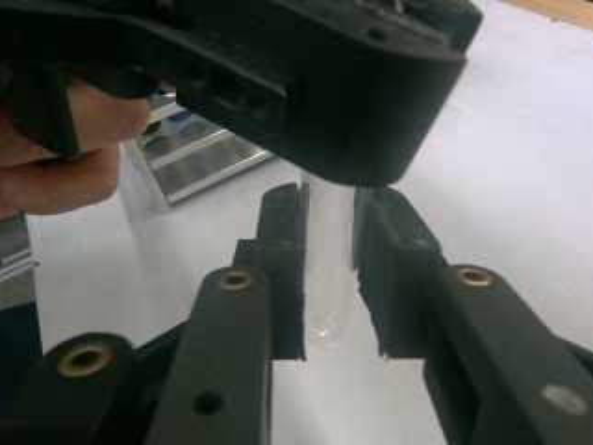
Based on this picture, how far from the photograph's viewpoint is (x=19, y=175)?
0.128m

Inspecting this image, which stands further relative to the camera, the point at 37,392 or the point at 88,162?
the point at 88,162

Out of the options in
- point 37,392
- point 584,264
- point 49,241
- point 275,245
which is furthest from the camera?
point 49,241

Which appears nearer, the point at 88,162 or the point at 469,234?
the point at 88,162

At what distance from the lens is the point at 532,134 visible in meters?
0.281

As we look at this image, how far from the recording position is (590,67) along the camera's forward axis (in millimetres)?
325

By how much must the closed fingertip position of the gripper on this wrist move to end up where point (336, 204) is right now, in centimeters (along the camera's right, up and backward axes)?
(-0.2, 1.0, 3.2)

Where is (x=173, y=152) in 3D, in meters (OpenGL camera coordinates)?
(-0.077, 0.044, -0.254)

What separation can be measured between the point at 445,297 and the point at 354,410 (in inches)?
5.03

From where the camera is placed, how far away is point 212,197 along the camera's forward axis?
281 millimetres

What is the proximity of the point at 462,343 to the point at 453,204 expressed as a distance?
0.202 metres

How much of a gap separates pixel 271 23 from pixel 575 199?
24.9cm

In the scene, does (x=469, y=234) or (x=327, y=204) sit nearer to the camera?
(x=327, y=204)

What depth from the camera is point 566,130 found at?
27.9 cm

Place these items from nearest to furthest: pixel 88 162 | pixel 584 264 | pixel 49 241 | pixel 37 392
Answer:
pixel 37 392
pixel 88 162
pixel 584 264
pixel 49 241

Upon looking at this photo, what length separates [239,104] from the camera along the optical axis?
0.069 meters

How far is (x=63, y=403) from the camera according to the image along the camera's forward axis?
5.1 centimetres

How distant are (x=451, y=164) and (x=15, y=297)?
129.2 cm

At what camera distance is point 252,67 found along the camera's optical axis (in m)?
0.063

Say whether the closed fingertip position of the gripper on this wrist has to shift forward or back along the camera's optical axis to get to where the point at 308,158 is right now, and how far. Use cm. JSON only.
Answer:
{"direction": "back", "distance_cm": 4.4}

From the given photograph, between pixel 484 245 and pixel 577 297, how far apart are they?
0.050m

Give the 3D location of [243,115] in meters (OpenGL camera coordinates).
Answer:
(-0.009, 0.018, -0.069)

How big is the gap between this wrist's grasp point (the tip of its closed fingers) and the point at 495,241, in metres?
0.152

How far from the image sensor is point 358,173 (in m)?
0.066

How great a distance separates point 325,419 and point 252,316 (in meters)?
0.135

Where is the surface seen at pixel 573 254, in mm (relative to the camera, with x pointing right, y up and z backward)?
(149, -17, -213)

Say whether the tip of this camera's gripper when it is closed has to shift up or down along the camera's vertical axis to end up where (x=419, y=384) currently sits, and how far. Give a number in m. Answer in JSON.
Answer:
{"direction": "down", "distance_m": 0.067}
